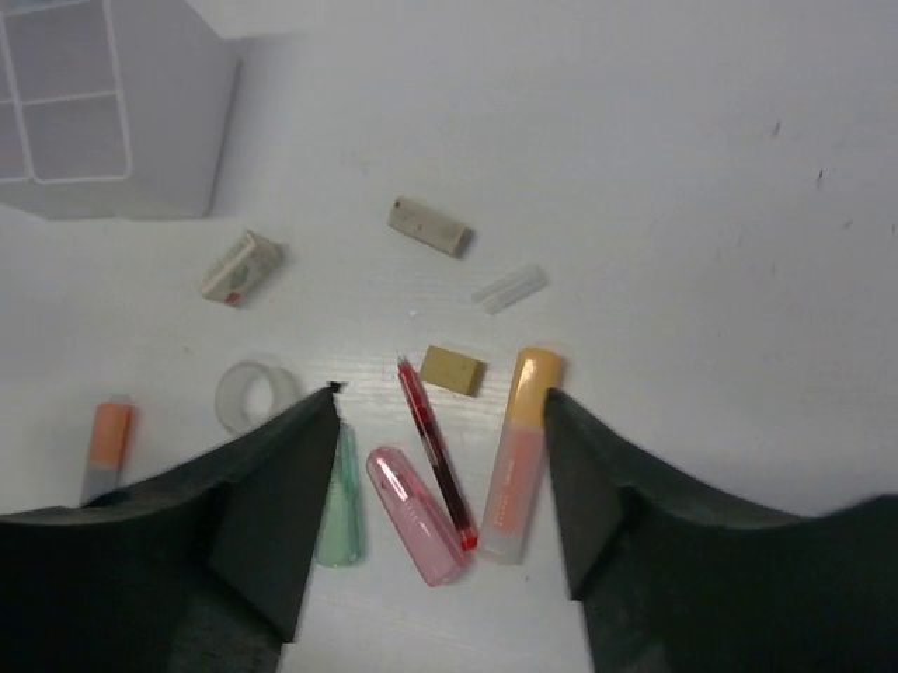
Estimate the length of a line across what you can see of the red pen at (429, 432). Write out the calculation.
Actual size ≈ 11.9 cm
Endpoints: (401, 356), (472, 548)
Size in pixels = sqrt((472 - 401)^2 + (548 - 356)^2) = 205 px
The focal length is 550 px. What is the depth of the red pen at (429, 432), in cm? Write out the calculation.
Depth = focal length * actual size / size in pixels = 550 * 11.9 / 205 = 31.9 cm
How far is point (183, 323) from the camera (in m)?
0.404
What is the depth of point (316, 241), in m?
0.381
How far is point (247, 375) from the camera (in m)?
0.364
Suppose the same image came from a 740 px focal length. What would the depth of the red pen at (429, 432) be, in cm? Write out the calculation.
Depth = focal length * actual size / size in pixels = 740 * 11.9 / 205 = 43.0 cm
